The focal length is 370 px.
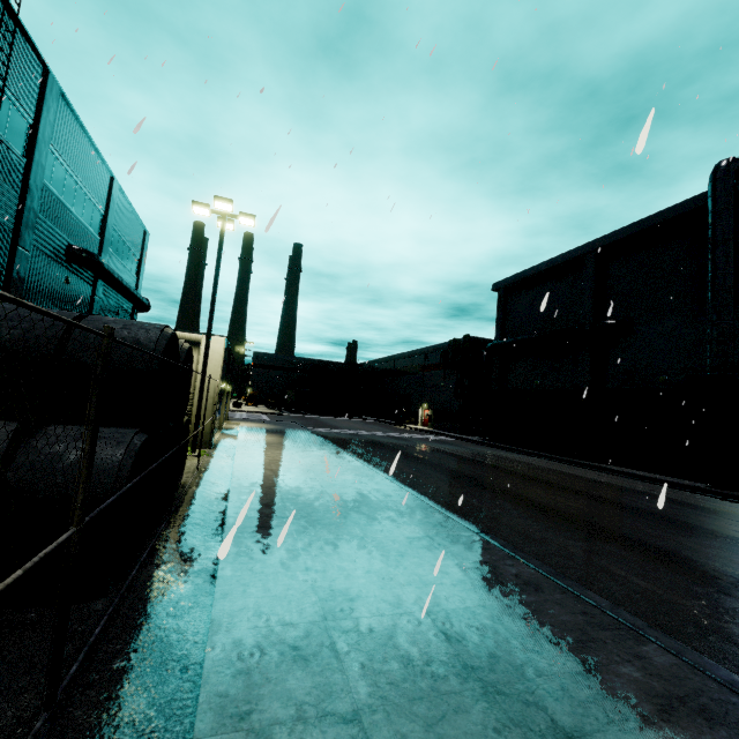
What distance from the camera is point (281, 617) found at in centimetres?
424

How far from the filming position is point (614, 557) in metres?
7.91

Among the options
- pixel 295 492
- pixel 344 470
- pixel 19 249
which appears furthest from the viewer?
pixel 19 249

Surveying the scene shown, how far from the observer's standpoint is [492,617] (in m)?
4.64

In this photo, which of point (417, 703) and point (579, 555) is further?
point (579, 555)

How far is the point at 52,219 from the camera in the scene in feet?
56.2

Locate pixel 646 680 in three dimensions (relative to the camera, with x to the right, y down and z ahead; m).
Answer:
(2.79, 3.15, 3.73)

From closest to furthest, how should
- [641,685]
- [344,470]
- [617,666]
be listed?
[641,685] < [617,666] < [344,470]

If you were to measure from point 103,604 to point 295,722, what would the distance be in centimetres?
301

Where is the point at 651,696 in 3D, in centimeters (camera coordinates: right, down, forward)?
(269, 311, 352)

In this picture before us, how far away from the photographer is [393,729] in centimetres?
291

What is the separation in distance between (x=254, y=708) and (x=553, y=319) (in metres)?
32.6

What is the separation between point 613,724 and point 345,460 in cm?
1313

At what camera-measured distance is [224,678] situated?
3.26 metres

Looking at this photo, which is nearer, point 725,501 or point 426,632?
point 426,632

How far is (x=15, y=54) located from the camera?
13.5 metres

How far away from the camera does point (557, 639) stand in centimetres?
430

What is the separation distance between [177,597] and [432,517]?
5568mm

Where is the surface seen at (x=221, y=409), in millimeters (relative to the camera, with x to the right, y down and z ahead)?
(-9619, 2582, 23953)

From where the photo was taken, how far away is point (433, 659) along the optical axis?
375cm

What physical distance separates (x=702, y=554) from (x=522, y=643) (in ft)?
24.8

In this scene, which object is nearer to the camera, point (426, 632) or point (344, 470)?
point (426, 632)

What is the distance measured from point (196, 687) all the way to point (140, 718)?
486 millimetres
